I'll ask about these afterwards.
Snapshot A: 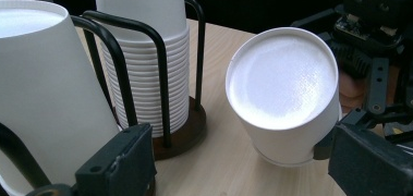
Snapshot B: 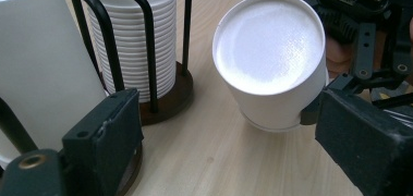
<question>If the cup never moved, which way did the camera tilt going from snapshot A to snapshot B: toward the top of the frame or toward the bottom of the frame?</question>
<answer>toward the bottom of the frame</answer>
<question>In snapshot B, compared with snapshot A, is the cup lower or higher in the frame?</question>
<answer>higher</answer>
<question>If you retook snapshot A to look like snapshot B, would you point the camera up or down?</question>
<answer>down</answer>
